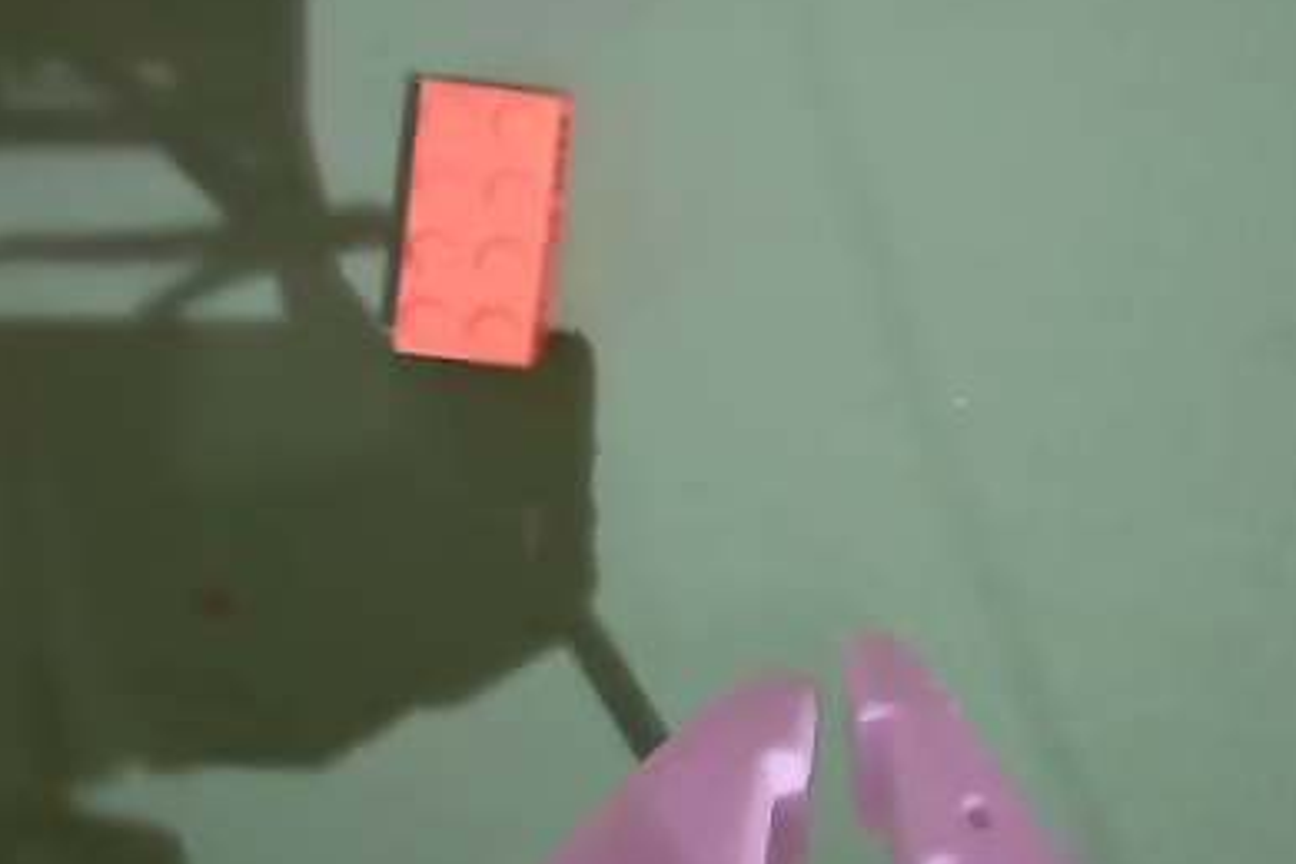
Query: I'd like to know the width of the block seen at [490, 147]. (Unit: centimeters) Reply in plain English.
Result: Looks like 2.0 cm.
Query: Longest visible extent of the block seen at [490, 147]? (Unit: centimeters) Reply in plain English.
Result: I'd guess 3.5 cm.
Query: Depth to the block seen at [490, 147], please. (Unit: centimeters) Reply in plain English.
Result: About 14.9 cm from the camera.
